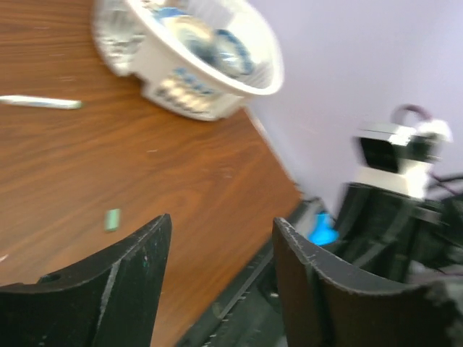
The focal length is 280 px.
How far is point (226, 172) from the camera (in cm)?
64.3
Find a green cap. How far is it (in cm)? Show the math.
Location: (111, 219)
Endpoints: (111, 230), (113, 209)
Span in pixels = √((113 - 111)² + (230 - 209)²) = 21 px
True span ≈ 3.3 cm
Distance = focal length × true span / span in pixels = 280 × 3.3 / 21 = 44.0 cm
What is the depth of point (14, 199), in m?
0.356
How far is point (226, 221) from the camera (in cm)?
58.4
